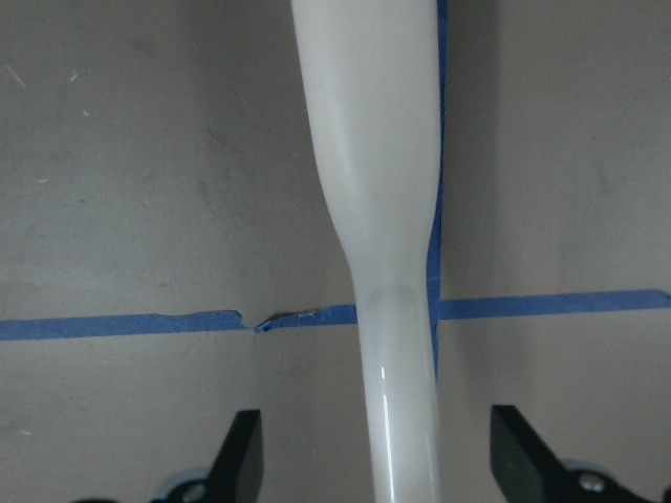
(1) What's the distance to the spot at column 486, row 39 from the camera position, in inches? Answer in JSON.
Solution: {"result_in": 7.1}
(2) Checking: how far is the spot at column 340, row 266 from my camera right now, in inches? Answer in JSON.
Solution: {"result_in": 8.3}
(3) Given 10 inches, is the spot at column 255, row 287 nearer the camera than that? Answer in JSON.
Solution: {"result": true}
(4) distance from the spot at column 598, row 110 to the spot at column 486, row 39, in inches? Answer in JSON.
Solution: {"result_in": 2.1}
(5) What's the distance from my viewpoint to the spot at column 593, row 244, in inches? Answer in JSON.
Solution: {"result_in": 8.2}
